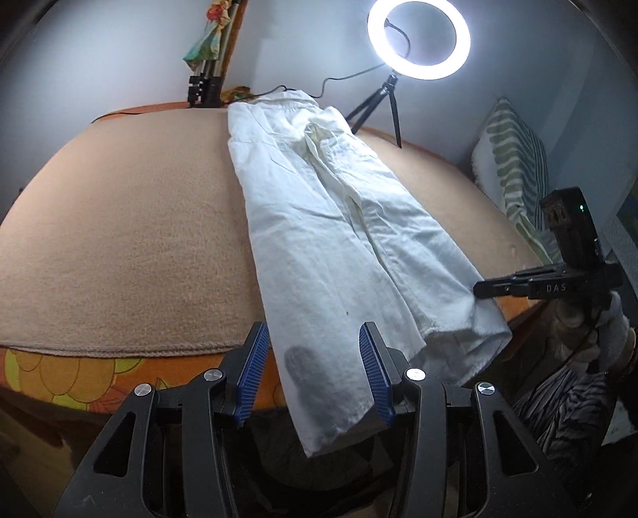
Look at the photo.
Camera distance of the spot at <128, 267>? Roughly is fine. The camera is 14 cm from the spot at <128, 267>.
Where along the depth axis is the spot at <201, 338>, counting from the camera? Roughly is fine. Estimated at 13 cm.
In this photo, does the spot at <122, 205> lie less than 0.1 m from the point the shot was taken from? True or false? false
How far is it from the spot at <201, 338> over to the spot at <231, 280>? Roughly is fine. About 5 cm, straight-line.
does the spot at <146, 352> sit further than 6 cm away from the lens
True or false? true
